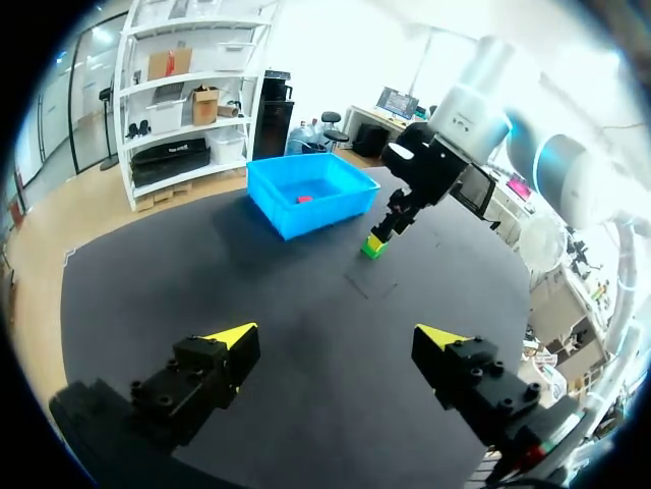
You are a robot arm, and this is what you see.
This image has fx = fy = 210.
The estimated distance from the green cube @ (374, 247) to the spot at (257, 291) is 0.203 m.
The depth of the green cube @ (374, 247) is 0.361 m.
The spot at (210, 178) is at a depth of 1.582 m.
The spot at (257, 291) lies at roughly 0.270 m from the camera.
Measured in 3D, the distance from the spot at (248, 314) to the spot at (291, 174) is 0.322 m.
